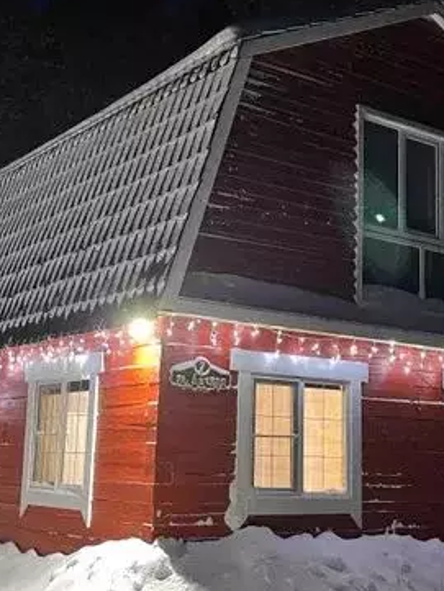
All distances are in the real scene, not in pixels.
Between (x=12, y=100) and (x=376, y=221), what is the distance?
17.0 metres

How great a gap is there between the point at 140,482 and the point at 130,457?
1.18 ft

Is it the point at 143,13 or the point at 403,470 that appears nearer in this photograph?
the point at 403,470

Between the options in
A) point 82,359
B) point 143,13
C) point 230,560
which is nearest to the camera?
point 230,560

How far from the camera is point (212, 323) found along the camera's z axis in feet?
35.4

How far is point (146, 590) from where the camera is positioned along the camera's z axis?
9310mm

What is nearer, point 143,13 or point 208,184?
point 208,184

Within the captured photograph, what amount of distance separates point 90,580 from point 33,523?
276 centimetres

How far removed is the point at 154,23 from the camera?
3428 cm

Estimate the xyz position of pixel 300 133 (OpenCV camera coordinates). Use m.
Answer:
(0.99, -2.03, 11.76)

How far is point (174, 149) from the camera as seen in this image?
11283 mm

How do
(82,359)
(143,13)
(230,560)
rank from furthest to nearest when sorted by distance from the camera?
1. (143,13)
2. (82,359)
3. (230,560)

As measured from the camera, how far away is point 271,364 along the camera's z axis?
11.2 metres

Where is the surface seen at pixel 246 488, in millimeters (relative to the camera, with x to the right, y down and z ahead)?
(283, 2182, 10785)

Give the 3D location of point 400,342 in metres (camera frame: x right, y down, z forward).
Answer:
(2.31, 0.61, 12.20)

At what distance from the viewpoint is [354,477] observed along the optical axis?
11759 millimetres

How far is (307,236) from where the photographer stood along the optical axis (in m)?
11.6

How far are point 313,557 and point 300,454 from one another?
1.36 metres

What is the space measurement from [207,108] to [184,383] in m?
3.22

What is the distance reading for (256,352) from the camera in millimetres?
11106

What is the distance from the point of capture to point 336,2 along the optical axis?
32.9 meters

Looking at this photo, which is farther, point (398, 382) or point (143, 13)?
point (143, 13)

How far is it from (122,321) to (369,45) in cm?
531
